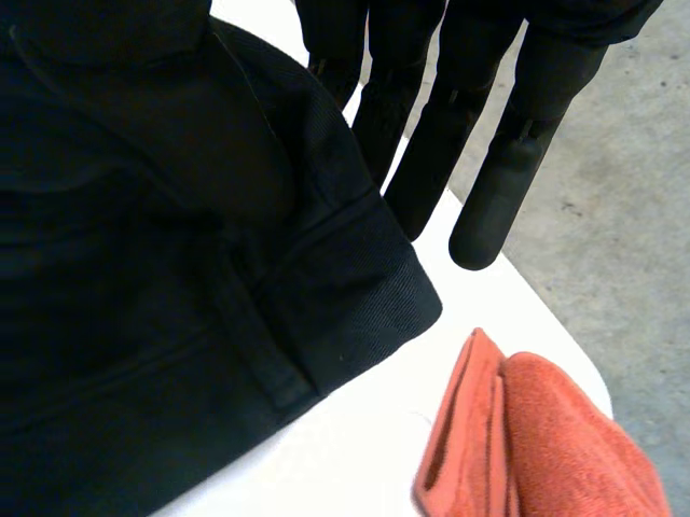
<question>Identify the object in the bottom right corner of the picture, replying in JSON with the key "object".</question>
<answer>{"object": "folded cloth"}</answer>
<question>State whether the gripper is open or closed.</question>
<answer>The gripper is open.</answer>
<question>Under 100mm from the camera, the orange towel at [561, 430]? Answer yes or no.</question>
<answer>no</answer>
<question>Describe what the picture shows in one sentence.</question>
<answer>A black robotic hand is held over a white surface with a dark garment and a folded orange-red cloth on it, and a grey concrete floor is visible beyond.</answer>
